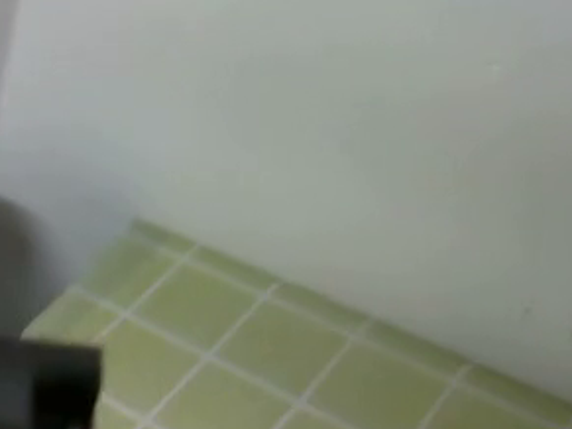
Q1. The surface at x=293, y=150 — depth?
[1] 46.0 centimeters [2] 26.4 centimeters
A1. 1

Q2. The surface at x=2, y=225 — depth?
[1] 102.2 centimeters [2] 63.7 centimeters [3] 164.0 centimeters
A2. 2

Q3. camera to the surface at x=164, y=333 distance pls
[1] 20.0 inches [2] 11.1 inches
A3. 1

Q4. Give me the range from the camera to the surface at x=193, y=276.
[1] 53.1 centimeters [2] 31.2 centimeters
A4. 1

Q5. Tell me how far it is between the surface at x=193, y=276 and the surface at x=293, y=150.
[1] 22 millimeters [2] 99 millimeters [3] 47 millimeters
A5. 2

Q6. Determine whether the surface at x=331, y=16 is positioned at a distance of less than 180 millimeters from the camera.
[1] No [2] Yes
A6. 1

